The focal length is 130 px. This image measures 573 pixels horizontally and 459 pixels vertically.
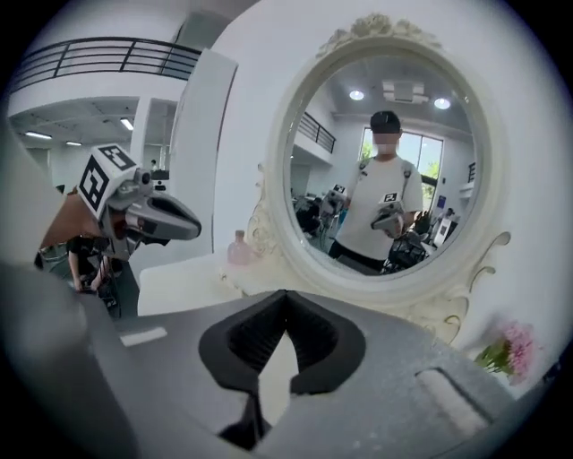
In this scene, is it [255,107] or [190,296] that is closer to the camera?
[190,296]

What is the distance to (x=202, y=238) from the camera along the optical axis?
0.878 meters

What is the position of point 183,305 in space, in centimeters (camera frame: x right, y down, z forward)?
(-31.2, 24.0, 31.6)

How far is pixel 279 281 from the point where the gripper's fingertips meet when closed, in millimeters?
312

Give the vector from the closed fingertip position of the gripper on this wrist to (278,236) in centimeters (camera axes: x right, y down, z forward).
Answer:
(-1.6, -2.4, 27.9)

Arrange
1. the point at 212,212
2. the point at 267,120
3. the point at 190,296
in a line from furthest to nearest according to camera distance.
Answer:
the point at 212,212 → the point at 267,120 → the point at 190,296

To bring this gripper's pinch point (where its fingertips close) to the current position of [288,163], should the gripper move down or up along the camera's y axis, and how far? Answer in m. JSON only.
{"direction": "up", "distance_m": 0.242}

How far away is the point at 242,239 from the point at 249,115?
0.533 m

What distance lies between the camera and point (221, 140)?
0.699 m

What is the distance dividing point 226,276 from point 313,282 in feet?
0.963

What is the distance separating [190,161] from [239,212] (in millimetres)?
455

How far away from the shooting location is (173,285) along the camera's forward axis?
0.365 meters

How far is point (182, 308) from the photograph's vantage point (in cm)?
30.3

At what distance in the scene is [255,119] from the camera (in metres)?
0.455

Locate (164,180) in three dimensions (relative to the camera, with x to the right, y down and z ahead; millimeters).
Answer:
(-1553, -577, 1316)

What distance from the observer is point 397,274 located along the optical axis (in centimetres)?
23.0

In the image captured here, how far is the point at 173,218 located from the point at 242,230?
276mm

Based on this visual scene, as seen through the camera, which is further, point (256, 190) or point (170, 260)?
point (170, 260)

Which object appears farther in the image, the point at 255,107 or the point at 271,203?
the point at 255,107

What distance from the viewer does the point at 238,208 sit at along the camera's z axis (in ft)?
2.060

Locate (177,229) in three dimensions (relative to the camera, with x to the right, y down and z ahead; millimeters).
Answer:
(-148, 4, 154)

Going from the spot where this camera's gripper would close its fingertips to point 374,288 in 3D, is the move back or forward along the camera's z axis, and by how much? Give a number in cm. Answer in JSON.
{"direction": "forward", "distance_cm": 13.0}

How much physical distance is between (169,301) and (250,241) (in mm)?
336

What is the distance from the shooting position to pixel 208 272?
475 mm

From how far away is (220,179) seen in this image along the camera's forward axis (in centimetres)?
74.6

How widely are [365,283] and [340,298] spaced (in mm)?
65

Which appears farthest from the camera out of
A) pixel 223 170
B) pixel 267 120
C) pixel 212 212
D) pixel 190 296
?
pixel 212 212
